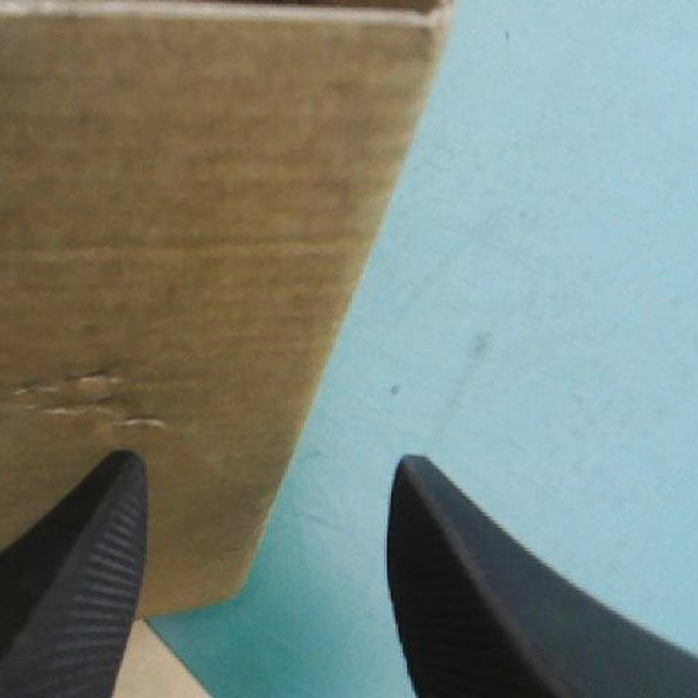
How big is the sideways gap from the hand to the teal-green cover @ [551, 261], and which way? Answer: 114 mm right
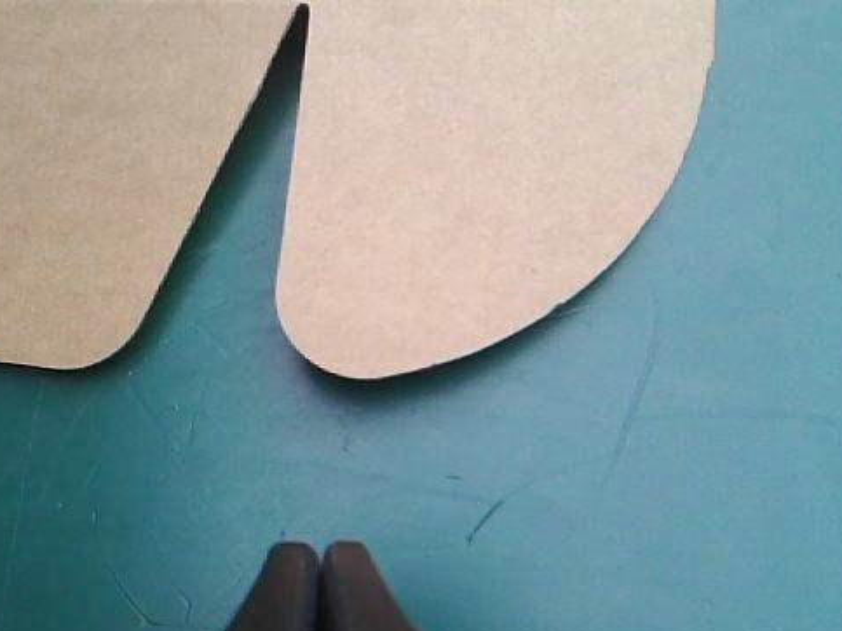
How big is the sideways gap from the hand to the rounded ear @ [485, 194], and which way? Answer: 40 mm right
